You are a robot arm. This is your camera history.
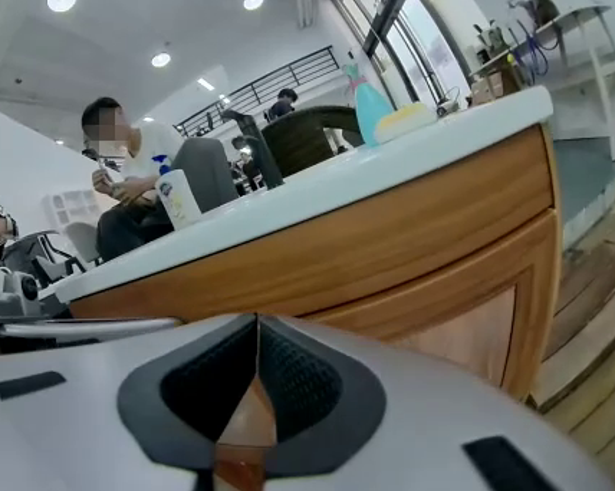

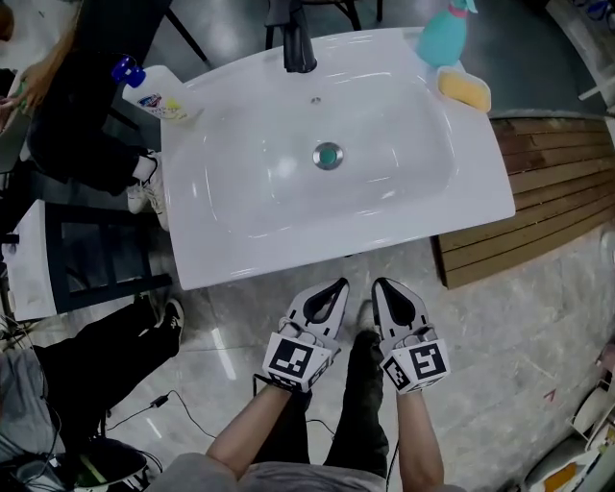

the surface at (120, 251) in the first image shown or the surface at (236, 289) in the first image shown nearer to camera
The surface at (236, 289) in the first image shown, it seems.
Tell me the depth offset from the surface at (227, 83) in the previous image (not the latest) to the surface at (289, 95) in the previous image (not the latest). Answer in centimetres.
Roughly -273.5 centimeters.
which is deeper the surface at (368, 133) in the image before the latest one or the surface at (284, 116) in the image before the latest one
The surface at (284, 116) in the image before the latest one is farther.
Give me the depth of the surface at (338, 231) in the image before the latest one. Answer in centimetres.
15.3 centimeters from the camera.
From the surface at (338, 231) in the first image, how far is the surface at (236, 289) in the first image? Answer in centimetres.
It's about 9.3 centimeters.
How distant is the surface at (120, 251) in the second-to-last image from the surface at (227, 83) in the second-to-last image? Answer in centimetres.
I get 680.2 centimeters.
